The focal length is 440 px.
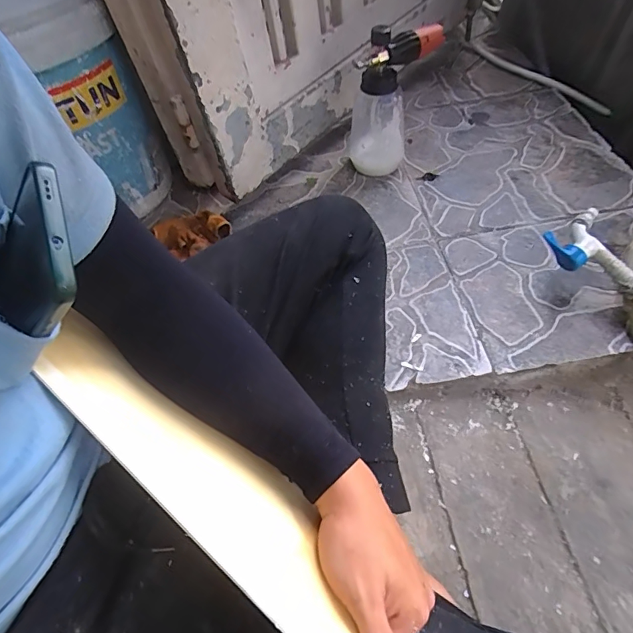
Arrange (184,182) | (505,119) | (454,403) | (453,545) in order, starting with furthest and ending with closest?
(505,119) → (184,182) → (454,403) → (453,545)

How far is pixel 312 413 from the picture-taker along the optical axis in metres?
0.355

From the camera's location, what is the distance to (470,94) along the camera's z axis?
102.5cm

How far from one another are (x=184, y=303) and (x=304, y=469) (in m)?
0.165

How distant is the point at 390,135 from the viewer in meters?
0.807

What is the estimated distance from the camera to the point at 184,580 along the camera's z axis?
35.5cm

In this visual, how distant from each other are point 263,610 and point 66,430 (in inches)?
7.16

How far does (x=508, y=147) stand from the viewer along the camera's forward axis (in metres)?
0.898

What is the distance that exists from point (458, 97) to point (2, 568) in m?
1.147

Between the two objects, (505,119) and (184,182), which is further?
(505,119)

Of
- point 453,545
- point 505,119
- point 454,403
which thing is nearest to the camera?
point 453,545

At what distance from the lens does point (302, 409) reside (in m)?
0.354

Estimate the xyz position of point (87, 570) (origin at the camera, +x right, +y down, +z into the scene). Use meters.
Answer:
(-0.172, 0.191, 0.330)

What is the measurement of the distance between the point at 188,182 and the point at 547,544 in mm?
721

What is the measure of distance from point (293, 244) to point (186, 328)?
0.747 feet

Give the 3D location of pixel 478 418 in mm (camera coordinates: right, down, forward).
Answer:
(221, 140, 602)

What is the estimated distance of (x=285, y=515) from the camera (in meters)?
0.336

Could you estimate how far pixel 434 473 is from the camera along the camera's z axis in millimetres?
555

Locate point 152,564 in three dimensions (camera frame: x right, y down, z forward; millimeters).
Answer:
(-134, 202, 359)

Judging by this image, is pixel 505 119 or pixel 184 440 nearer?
pixel 184 440

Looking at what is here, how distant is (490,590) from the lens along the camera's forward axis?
18.97 inches

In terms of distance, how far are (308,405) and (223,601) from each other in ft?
0.537

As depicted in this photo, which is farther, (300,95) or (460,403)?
(300,95)
